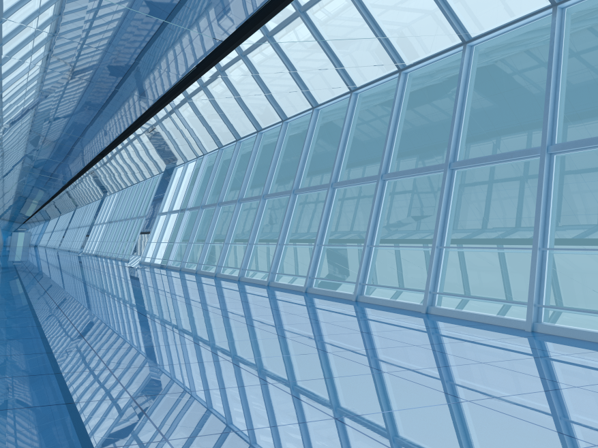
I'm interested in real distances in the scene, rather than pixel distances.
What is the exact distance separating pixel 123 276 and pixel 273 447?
15703 mm

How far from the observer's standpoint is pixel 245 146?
39.6 m

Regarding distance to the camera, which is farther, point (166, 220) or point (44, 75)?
point (166, 220)

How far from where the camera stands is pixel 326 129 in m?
40.9

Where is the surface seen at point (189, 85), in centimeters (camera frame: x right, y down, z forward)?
(-190, -233, 978)

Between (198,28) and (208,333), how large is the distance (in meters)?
3.65

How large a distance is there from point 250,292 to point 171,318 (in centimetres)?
442

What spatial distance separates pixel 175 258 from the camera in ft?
130

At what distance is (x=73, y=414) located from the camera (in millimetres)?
3925

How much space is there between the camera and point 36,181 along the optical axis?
1162 inches

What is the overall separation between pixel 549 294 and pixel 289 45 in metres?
48.3

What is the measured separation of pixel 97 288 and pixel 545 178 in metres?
9.71

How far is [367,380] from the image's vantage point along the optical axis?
16.2ft

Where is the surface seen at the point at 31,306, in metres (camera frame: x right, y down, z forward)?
(-4.25, 1.24, 9.85)

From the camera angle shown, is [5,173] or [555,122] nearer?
[555,122]

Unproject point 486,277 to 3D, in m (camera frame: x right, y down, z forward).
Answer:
(14.50, 3.82, 48.26)

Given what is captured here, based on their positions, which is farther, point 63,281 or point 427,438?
point 63,281

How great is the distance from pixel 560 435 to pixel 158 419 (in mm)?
2256

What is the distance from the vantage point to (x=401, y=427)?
148 inches

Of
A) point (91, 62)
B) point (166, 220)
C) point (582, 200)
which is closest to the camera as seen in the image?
point (91, 62)

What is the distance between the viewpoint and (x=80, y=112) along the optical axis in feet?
42.4

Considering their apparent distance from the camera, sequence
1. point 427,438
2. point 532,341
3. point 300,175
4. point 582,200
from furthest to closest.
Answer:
1. point 582,200
2. point 300,175
3. point 532,341
4. point 427,438

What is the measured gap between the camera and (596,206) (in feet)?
175
